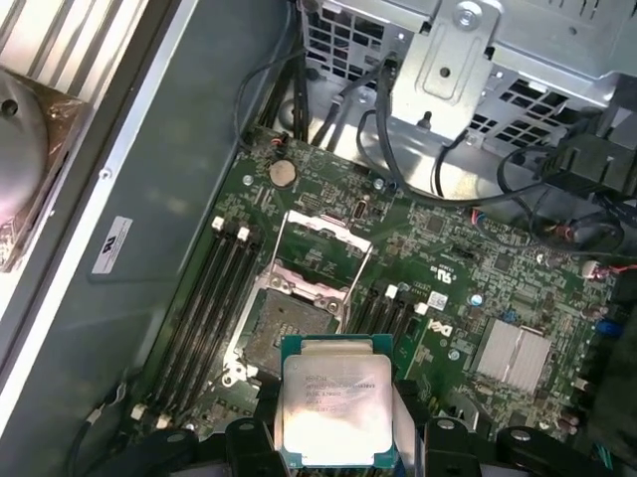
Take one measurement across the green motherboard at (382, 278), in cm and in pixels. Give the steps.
Actual size ≈ 30.0 cm
Edge pixels: (216, 201), (577, 370)
Size in pixels = √((577 − 216)² + (370 − 201)²) = 399 px
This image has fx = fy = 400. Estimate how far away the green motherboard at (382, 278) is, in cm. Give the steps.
Depth = focal length × actual size ÷ size in pixels = 400 × 30.0 ÷ 399 = 30.1 cm
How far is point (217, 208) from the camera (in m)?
0.305
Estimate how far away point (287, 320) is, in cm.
29.5
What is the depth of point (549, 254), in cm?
29.8
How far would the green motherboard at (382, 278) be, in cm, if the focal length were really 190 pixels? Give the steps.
Depth = focal length × actual size ÷ size in pixels = 190 × 30.0 ÷ 399 = 14.3 cm
